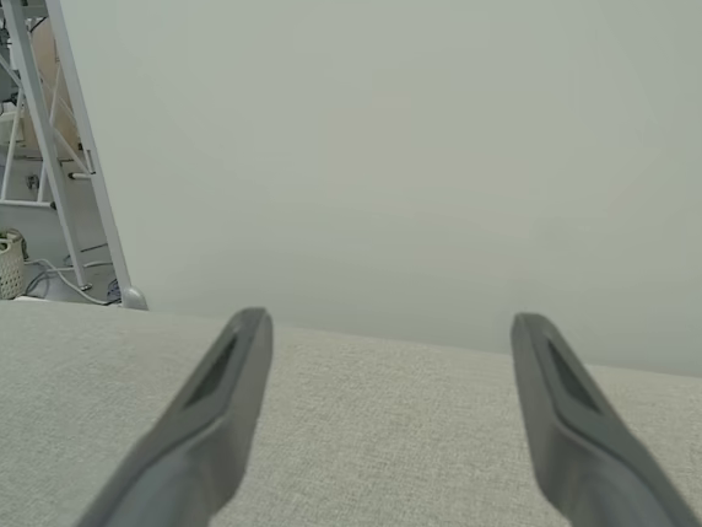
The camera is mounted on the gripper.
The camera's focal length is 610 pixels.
Which is nearer to us in this shot, the spot at (325, 44) or the spot at (183, 245)?
spot at (325, 44)
Farther one, the spot at (481, 245) or the spot at (692, 23)?
spot at (481, 245)
What's the range from the camera to the spot at (93, 273)? (Unit: cm) Digits only.
167.5
